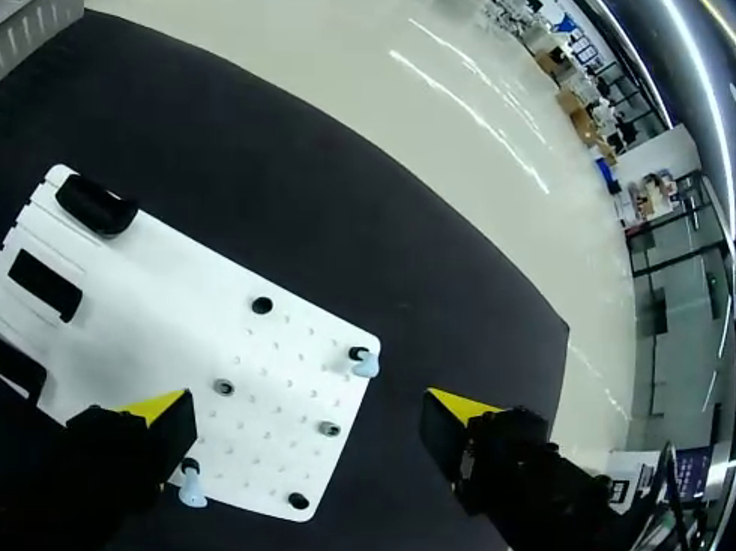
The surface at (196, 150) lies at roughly 20.8 centimeters from the camera.
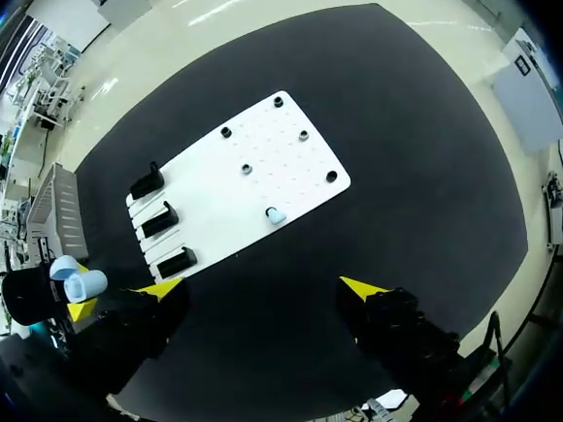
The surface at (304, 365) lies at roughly 21.5 centimeters from the camera.
